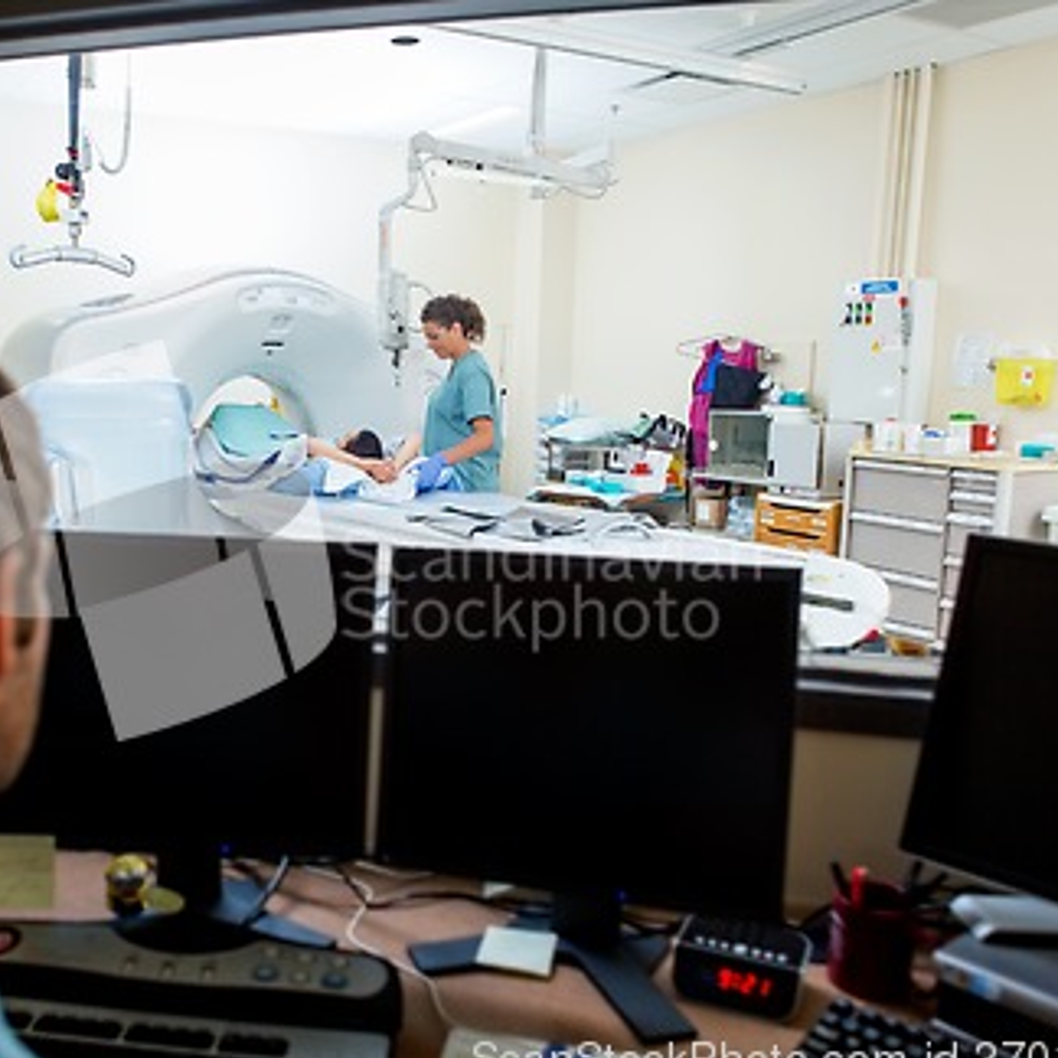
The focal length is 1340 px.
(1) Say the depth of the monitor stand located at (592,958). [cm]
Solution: Around 129.3 centimeters.
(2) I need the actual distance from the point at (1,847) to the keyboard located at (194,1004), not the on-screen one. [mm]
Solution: I get 283 millimeters.
